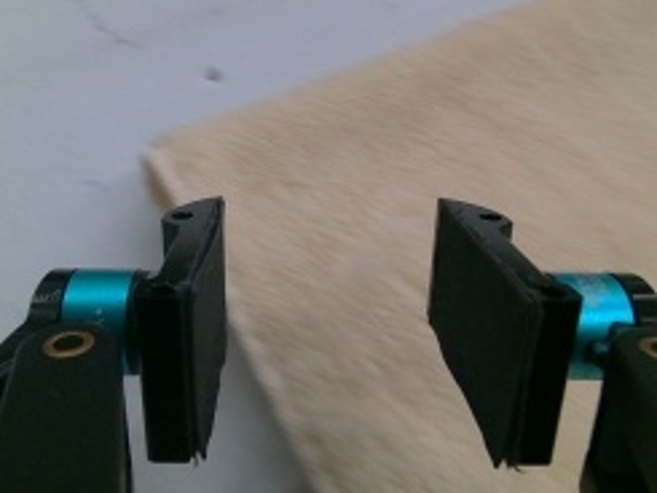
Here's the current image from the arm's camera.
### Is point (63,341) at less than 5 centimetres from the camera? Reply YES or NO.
NO.

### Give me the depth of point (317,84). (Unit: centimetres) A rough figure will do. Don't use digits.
Twenty centimetres.

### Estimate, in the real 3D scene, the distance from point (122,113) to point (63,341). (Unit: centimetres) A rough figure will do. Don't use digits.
Thirteen centimetres.

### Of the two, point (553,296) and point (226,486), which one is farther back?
Point (226,486).

